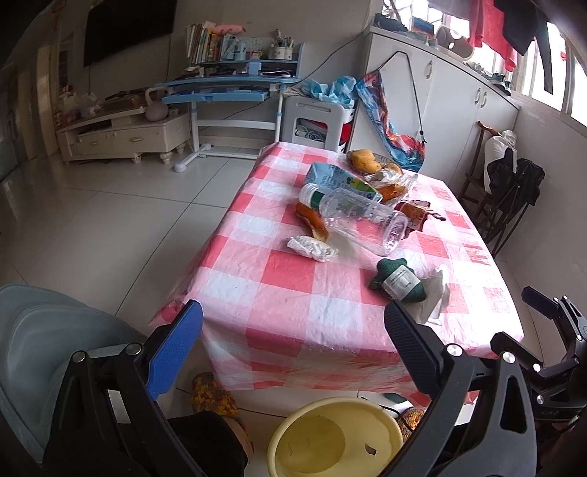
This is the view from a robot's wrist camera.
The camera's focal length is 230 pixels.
Can you tell if point 389,404 is closer to the camera than point 213,224? Return a boolean.
True
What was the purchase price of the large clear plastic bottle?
Cannot be determined from the photo.
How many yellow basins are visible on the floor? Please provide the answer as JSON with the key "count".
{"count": 1}
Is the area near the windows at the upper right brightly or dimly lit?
Brightly lit.
Could you tell me how far apart point 332,270 and the checked table near 293,278 really are, in centimeters?
Roughly 5 centimetres
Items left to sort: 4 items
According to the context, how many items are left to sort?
4 items.
What's the camera's distance to the checked table near 293,278, in centimeters?
Roughly 25 centimetres
